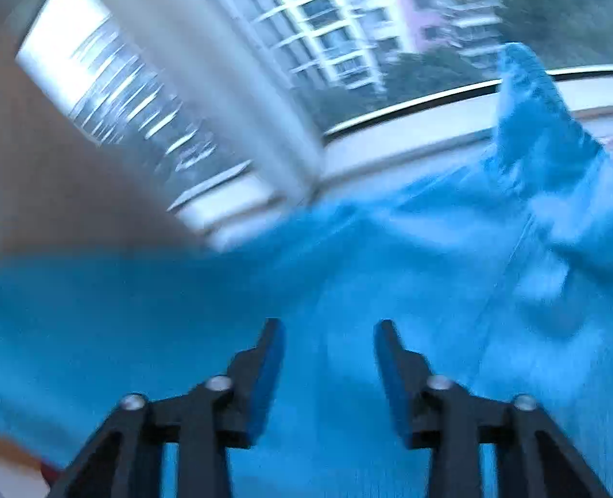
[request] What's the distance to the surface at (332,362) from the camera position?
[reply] About 18.2 centimetres.
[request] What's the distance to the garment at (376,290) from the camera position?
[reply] About 19.2 centimetres.
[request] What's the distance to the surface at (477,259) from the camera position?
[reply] About 16.3 centimetres.
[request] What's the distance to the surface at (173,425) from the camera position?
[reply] About 6.4 centimetres.
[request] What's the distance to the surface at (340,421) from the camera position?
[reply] About 15.8 centimetres.
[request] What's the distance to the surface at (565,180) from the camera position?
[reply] About 13.6 centimetres.
